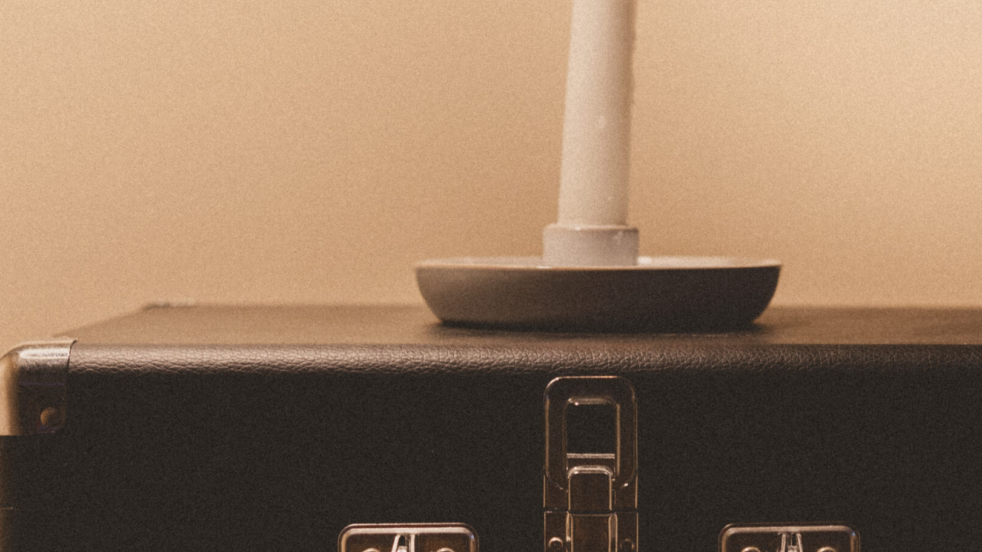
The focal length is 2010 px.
Query: If you measured the white candle holder with a tape, what would you get along its longest side (metres)?
Result: 0.110
